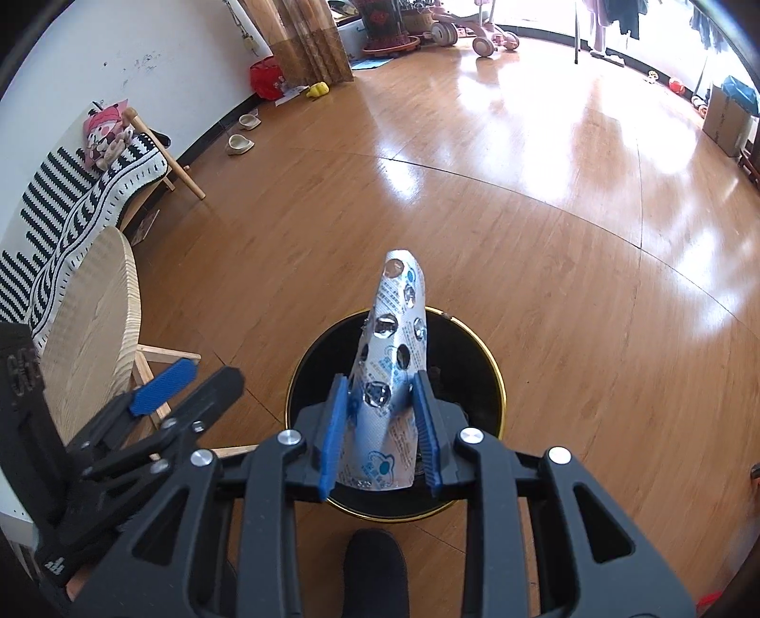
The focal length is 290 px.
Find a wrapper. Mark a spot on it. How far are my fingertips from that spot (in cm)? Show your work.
Where the fingertips would meet: pixel (383, 392), depth ≈ 12.9 cm
Wrapper: pixel (378, 456), depth ≈ 10.4 cm
Forward = object depth - fingertip depth = 10.4 - 12.9 = -2.5 cm
Right of the fingertips ≈ -0.2 cm
Down from the fingertips ≈ 2.0 cm
Straight-line distance = sqrt(forward^2 + right^2 + down^2) = sqrt((-2.5)^2 + (-0.2)^2 + 2.0^2) = 3.2 cm
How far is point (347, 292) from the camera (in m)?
0.680
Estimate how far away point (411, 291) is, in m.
0.139
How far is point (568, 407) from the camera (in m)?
0.446
